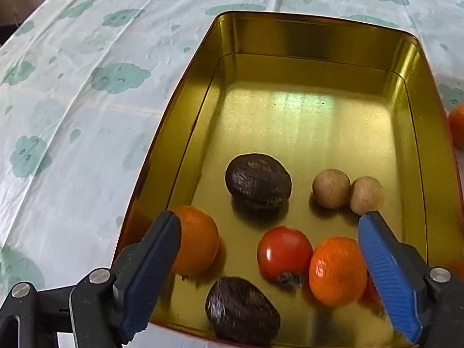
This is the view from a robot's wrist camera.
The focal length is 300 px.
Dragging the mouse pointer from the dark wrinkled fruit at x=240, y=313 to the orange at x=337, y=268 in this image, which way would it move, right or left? Right
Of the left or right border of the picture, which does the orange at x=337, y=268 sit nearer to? Right
